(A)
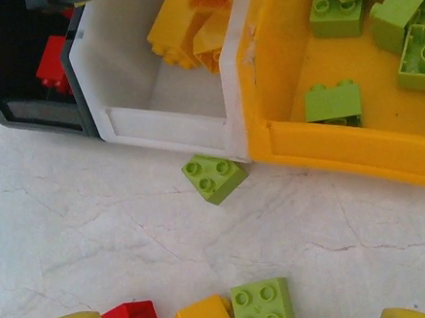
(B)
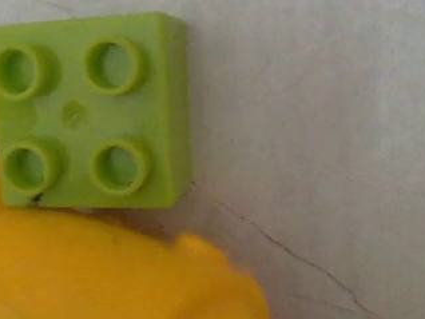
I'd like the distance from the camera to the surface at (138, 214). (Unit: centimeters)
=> 10.8 centimeters.
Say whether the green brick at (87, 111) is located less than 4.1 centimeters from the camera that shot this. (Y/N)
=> N.
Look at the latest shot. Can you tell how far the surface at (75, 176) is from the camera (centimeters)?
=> 8.8 centimeters.
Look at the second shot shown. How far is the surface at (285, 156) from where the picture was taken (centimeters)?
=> 10.1 centimeters.
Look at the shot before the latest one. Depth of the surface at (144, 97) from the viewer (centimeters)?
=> 31.2 centimeters.
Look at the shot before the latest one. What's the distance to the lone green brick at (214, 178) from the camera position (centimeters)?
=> 25.6 centimeters.
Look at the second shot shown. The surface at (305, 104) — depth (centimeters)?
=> 9.9 centimeters.
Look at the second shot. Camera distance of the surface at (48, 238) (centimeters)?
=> 8.5 centimeters.
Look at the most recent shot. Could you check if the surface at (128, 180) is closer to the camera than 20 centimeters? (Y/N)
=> Y.
